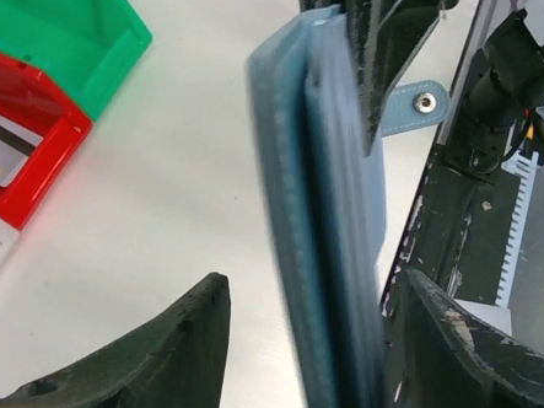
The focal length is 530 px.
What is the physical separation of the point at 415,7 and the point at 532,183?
49.6 centimetres

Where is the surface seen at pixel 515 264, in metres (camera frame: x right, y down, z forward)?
(0.267, 0.067, 0.559)

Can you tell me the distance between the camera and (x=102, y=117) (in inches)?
21.53

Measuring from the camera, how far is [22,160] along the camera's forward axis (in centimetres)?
50.7

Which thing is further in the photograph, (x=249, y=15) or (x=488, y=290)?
(x=249, y=15)

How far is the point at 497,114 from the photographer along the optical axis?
0.59 m

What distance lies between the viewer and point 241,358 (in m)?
0.47

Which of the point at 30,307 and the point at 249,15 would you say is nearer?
the point at 30,307

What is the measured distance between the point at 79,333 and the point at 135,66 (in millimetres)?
282

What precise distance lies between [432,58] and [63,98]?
17.41 inches

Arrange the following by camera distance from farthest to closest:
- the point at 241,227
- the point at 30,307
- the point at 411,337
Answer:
the point at 241,227 > the point at 30,307 > the point at 411,337

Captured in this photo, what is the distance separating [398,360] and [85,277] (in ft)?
0.97

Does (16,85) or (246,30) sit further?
(246,30)

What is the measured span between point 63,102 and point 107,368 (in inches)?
17.54

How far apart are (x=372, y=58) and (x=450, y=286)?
0.42m

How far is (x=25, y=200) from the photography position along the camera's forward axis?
1.512 ft

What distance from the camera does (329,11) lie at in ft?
0.50

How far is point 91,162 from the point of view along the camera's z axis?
1.719ft

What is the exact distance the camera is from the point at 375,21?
0.16 meters

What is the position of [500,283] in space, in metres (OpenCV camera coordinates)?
(0.245, 0.085, 0.546)

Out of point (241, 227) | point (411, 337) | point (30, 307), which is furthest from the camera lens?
point (241, 227)

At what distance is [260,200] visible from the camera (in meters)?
0.54

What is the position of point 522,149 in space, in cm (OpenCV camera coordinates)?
(31.1, -6.8, 63.2)
